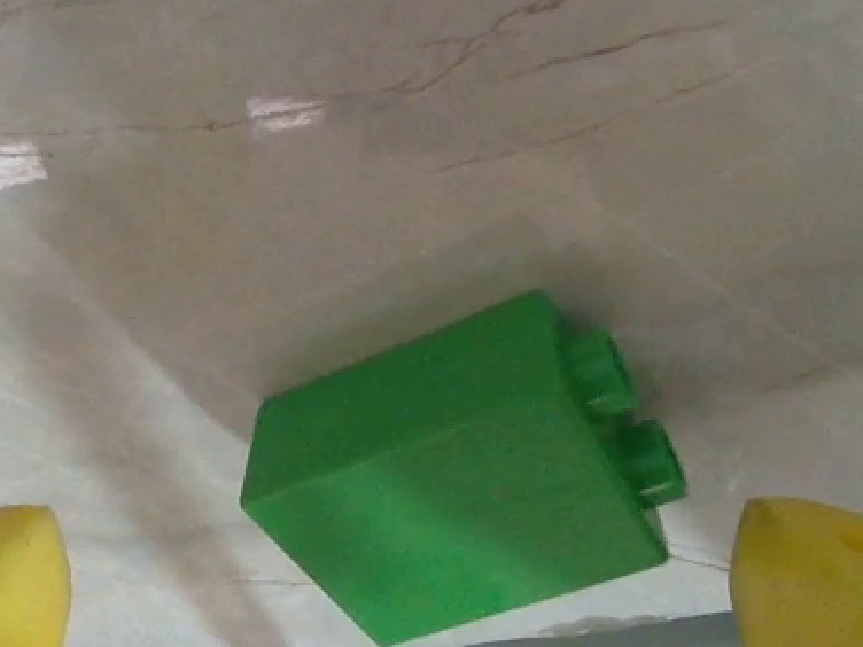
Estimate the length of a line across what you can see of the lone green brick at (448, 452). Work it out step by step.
Physical span ≈ 3.4 cm
Opposite edges: (404, 344), (511, 608)
Span in the image = √((511 - 404)² + (608 - 344)²) = 285 px
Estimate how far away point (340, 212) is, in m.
0.094
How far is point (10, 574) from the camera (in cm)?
8.1
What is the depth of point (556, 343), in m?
0.095
